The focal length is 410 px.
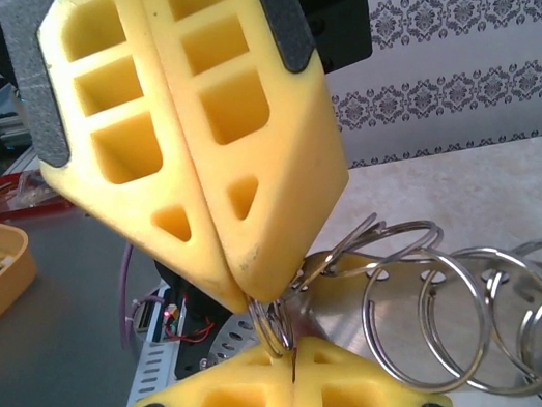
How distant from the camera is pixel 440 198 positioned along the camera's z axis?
22.72 inches

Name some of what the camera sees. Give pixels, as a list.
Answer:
- thin grey metal keyring (274, 328)

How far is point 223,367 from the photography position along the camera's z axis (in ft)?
0.251

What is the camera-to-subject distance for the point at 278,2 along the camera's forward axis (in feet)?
0.221

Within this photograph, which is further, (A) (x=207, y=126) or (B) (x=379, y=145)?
(B) (x=379, y=145)

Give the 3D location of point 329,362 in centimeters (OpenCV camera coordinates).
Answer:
(1.1, 3.1, 7.8)

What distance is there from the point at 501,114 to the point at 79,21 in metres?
0.777

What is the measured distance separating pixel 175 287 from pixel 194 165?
1.270ft

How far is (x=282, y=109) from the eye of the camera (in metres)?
0.064

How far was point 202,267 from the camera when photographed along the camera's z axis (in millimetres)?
63

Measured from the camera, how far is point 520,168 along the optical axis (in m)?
0.595

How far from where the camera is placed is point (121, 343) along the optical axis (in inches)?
19.25

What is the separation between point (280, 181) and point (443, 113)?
2.363 feet

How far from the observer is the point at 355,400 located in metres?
0.070

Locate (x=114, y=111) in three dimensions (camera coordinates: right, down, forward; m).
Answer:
(-0.026, -0.015, 0.069)

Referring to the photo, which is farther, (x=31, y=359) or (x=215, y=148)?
(x=31, y=359)

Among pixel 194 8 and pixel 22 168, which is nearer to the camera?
pixel 194 8

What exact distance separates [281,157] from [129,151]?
0.093ft
